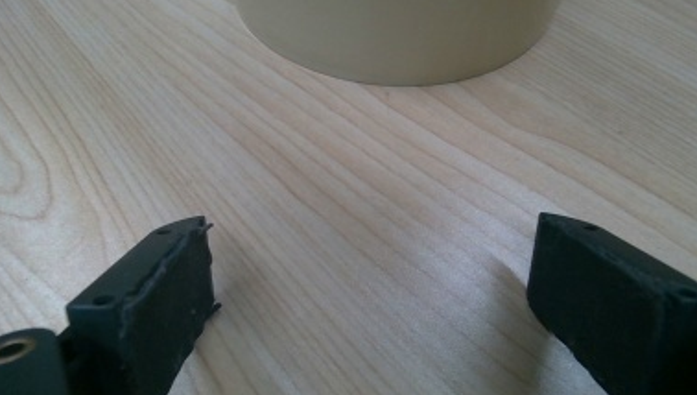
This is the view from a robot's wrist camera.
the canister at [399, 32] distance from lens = 120 mm
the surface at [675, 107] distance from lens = 137 mm
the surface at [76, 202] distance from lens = 113 mm
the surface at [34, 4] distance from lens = 158 mm
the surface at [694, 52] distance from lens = 150 mm
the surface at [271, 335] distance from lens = 96 mm
